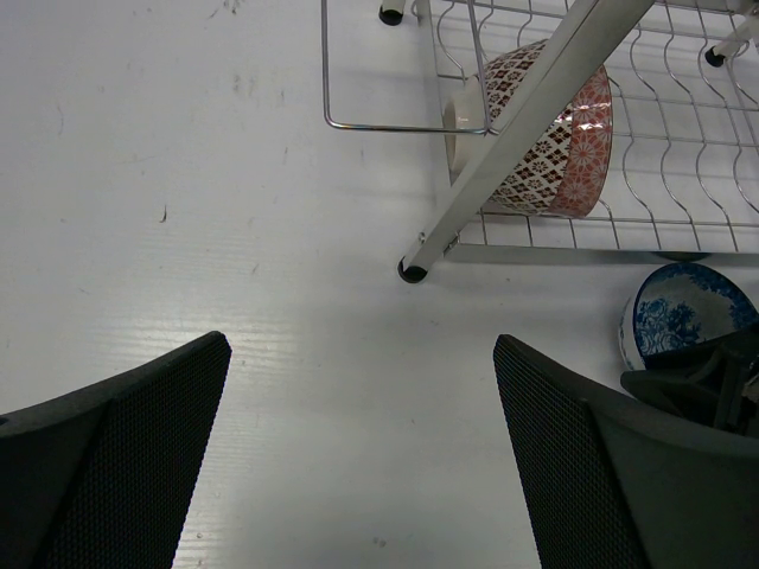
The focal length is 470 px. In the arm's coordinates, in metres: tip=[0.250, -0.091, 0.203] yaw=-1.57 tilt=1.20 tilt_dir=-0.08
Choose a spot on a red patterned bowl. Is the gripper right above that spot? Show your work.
Red patterned bowl: at (560, 177)
Spot straight below the gripper: (312, 394)
Offset right in the image: about 0.131 m
Offset up in the image: about 0.122 m
Image right, in the arm's axes = (cos(yaw), sin(yaw)) = (cos(-1.57), sin(-1.57)) = (0.001, -1.000)
Image up, in the arm's axes = (-sin(yaw), cos(yaw)) = (1.000, 0.001)
Move = offset right * image right + offset up * image up = 0.131 * (0.001, -1.000) + 0.122 * (1.000, 0.001) = (0.122, -0.131) m
Target = tip + move = (0.250, -0.091) + (0.122, -0.131) = (0.372, -0.222) m
Length of the move = sqrt(0.122^2 + (-0.131)^2) = 0.179 m
Lined up (within 0.02 m)? 0.179 >= 0.02, so no
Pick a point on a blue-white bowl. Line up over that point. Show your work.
Blue-white bowl: at (686, 305)
Spot straight below the gripper: (312, 394)
Offset right in the image: about 0.303 m
Offset up in the image: about 0.080 m
Image right, in the arm's axes = (cos(yaw), sin(yaw)) = (cos(-1.57), sin(-1.57)) = (0.001, -1.000)
Image up, in the arm's axes = (-sin(yaw), cos(yaw)) = (1.000, 0.001)
Move = offset right * image right + offset up * image up = 0.303 * (0.001, -1.000) + 0.080 * (1.000, 0.001) = (0.080, -0.303) m
Target = tip + move = (0.250, -0.091) + (0.080, -0.303) = (0.330, -0.394) m
Length of the move = sqrt(0.080^2 + (-0.303)^2) = 0.313 m
Lined up to begin with (within 0.02 m)? 0.313 >= 0.02, so no
